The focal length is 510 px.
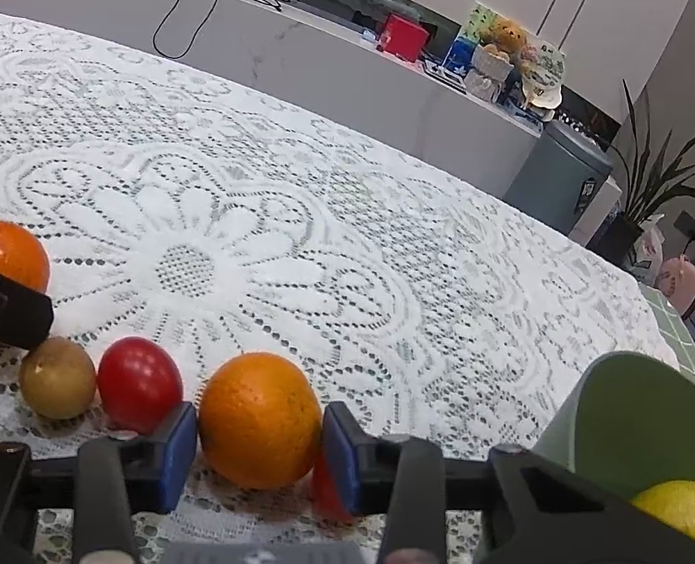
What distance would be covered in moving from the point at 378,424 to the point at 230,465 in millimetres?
86

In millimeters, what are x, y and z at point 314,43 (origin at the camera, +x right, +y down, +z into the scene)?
(-82, -736, 1490)

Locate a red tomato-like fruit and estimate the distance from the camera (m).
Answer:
(139,384), 0.151 m

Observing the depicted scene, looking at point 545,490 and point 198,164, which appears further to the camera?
point 198,164

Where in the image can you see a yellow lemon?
[693, 518]

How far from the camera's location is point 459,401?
0.252 metres

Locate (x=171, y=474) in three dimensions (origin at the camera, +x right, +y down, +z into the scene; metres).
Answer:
(-0.035, 0.039, 0.096)

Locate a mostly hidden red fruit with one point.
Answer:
(325, 487)

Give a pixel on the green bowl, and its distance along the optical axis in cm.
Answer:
(616, 407), 19.0 cm

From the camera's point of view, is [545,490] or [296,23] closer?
[545,490]

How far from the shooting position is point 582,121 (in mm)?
1843

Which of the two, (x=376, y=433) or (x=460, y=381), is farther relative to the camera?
(x=460, y=381)

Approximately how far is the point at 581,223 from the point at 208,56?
4.640 feet

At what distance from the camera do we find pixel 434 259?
0.354 meters

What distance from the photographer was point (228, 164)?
332mm

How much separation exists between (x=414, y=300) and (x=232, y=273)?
110 millimetres

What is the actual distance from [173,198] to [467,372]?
0.612 ft

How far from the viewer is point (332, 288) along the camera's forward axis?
0.912 feet

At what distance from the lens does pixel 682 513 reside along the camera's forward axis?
0.552 ft

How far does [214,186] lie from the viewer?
0.990 feet

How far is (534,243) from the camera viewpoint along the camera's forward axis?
47.2 cm
